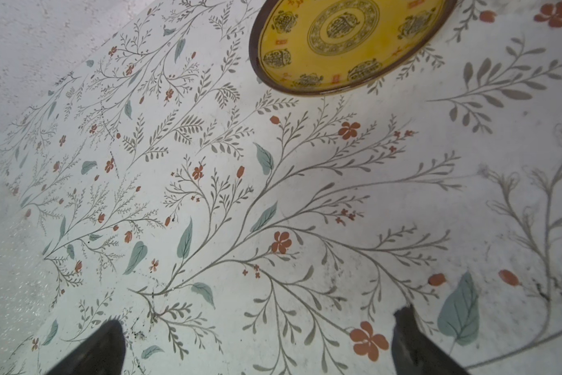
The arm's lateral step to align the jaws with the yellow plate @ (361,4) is 67 mm to the right.
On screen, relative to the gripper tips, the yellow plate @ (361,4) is higher.
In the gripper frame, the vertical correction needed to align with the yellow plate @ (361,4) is 105 mm up.
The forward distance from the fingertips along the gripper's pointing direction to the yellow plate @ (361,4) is 152 mm.
